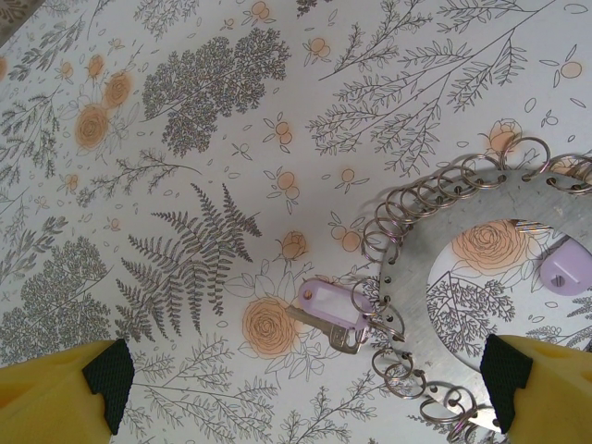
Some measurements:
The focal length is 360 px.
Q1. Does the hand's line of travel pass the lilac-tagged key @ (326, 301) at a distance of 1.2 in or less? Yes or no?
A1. no

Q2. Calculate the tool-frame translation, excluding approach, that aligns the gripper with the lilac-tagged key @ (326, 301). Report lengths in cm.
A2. 1.5 cm to the right; 7.2 cm down

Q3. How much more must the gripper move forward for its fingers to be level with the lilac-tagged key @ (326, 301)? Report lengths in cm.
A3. 11.3 cm

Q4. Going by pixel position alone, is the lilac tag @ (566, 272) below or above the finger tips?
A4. above

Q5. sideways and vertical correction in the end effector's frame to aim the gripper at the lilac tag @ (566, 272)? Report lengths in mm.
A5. 135 mm to the right; 31 mm down

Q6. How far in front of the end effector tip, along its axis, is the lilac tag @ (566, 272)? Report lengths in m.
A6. 0.084 m

